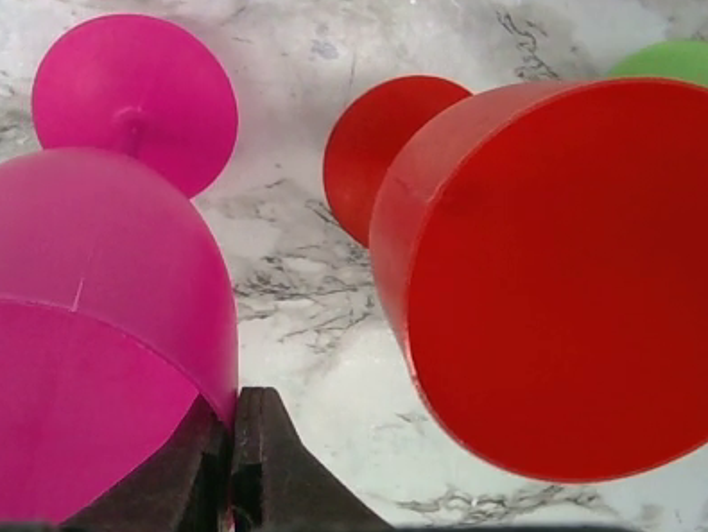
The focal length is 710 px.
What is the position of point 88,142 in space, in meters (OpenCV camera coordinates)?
(-0.096, -0.045, 0.248)

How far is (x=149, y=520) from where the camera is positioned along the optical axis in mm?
75

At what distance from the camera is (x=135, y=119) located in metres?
0.247

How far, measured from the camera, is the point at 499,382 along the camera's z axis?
0.500 ft

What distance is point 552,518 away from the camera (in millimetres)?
366

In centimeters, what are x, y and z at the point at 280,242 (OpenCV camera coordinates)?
(-3.2, -1.0, 30.0)

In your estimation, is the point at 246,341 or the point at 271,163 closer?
the point at 271,163

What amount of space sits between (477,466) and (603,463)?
202 millimetres

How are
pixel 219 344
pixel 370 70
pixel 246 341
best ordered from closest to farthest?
pixel 219 344 → pixel 370 70 → pixel 246 341

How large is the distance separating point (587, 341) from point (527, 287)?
20mm

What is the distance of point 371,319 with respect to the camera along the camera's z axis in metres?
0.317

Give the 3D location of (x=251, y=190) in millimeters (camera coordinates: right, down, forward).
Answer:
(-43, -31, 292)

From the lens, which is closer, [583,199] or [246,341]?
[583,199]

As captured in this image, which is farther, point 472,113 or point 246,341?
point 246,341

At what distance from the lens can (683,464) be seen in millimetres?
366

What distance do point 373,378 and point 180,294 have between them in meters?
0.208

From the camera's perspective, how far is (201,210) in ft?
0.954

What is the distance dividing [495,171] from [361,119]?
153 mm

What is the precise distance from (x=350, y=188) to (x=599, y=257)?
14.8cm

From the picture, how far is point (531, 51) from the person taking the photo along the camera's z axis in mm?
292

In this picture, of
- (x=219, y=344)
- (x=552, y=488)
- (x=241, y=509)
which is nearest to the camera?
(x=241, y=509)

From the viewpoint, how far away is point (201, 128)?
0.254 meters
